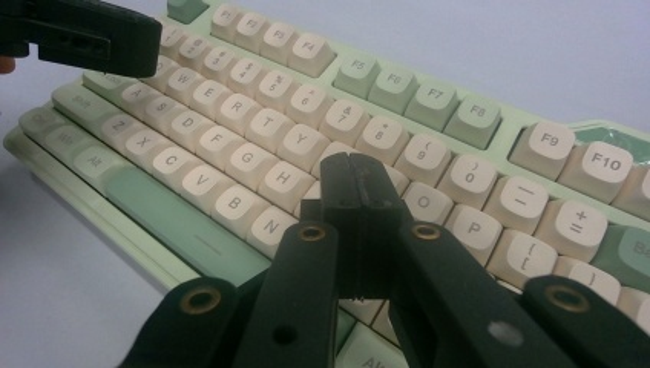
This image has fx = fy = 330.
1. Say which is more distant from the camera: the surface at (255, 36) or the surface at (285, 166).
The surface at (255, 36)
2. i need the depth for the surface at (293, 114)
15.1 cm
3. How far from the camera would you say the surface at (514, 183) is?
12.0 cm
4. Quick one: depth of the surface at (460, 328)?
4.5 cm
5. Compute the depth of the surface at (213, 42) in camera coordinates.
18.7 cm
